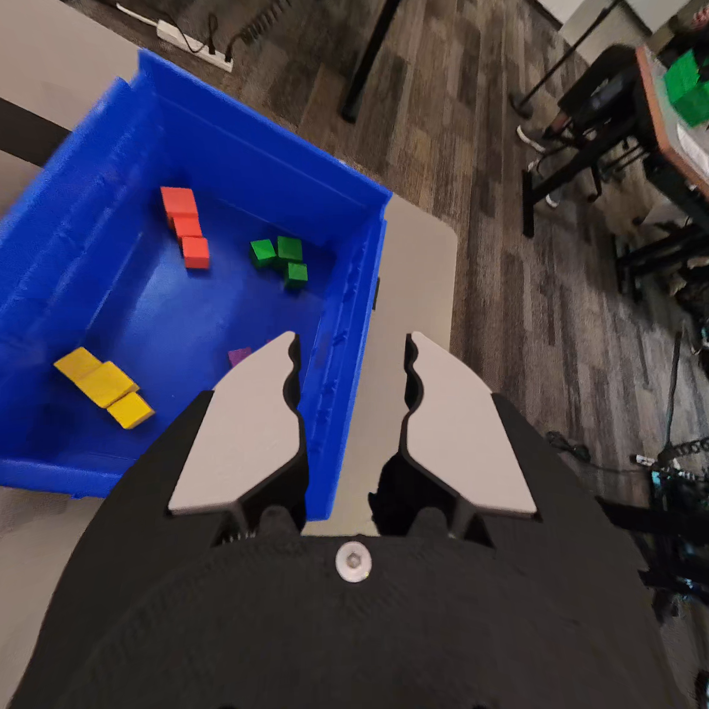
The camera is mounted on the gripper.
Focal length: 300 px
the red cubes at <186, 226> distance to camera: 27.3 cm
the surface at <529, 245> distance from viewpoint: 189.1 cm
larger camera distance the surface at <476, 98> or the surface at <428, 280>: the surface at <476, 98>
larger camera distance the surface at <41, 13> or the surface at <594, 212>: the surface at <594, 212>
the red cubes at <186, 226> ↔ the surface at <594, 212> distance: 317.5 cm
